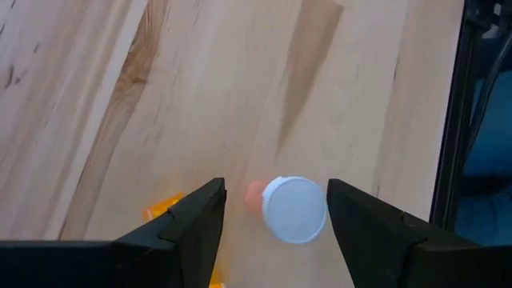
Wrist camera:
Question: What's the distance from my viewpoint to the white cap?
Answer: Around 3.5 inches

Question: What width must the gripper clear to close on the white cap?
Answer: Around 0.9 inches

